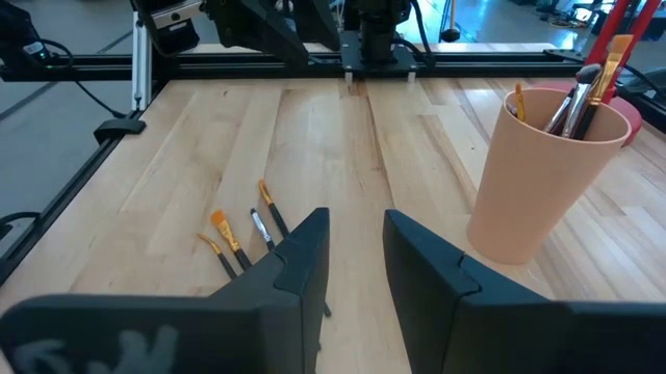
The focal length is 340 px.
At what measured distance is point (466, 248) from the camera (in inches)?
11.88

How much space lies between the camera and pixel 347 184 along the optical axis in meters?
0.369

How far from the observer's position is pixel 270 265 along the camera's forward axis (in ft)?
0.225

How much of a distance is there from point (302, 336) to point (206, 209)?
11.93 inches

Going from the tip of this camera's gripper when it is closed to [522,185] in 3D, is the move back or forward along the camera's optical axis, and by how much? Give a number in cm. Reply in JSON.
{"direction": "forward", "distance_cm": 12.5}

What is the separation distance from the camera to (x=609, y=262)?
0.290 metres

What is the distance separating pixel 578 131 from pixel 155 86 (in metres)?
0.565

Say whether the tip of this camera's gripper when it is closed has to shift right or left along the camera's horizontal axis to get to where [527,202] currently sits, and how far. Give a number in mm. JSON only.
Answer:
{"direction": "right", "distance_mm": 130}

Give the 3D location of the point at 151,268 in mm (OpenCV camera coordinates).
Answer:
(-152, 68, 285)

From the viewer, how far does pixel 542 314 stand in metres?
0.039

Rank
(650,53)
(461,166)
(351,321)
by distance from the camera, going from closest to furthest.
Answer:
1. (351,321)
2. (461,166)
3. (650,53)

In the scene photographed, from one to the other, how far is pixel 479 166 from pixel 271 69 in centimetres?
37.4

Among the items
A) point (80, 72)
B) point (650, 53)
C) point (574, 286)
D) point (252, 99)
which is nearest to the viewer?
point (574, 286)

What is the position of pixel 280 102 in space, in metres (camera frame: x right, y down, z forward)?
(-0.076, -0.131, 0.515)

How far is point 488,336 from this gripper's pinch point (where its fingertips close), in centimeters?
6.1

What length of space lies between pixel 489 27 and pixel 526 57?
11.321 ft

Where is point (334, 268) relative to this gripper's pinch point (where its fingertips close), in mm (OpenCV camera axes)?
(-7, 49, 176)

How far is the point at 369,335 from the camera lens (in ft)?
0.794

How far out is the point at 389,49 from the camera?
56.3cm

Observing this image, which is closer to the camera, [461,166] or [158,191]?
[158,191]

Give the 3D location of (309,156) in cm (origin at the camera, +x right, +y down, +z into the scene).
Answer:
(-2.5, -3.8, 40.8)

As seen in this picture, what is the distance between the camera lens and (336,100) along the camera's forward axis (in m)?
0.520

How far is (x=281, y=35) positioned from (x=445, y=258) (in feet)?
0.651

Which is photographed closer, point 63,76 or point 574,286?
point 574,286

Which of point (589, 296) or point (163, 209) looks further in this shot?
point (163, 209)

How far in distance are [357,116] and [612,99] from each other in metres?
0.354

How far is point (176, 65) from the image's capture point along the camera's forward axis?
569mm
